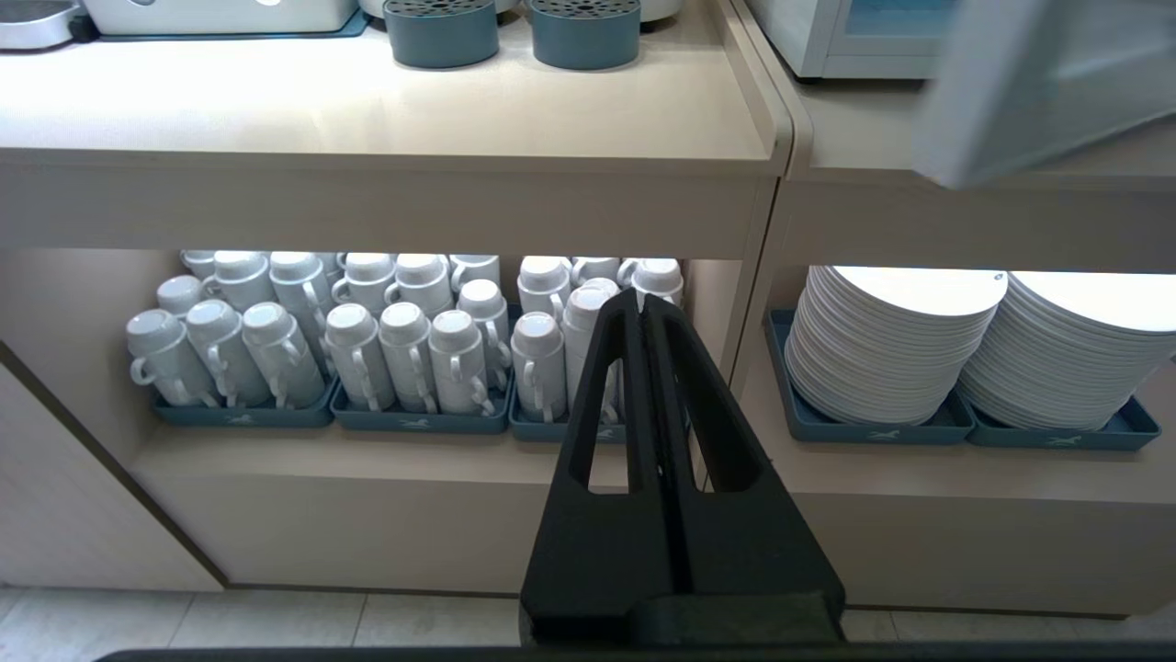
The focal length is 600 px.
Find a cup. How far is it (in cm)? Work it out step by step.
Position in the image: (165, 366)
Edge pixels: (139, 315), (185, 405)
Apparent size = √((185 - 139)² + (405 - 315)²) = 101 px
True size ≈ 14.3 cm
Depth = focal length × true size / apparent size = 600 × 14.3 / 101 = 85.0 cm
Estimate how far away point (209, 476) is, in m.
0.868
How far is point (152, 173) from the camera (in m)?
0.509
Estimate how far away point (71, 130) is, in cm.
52.2
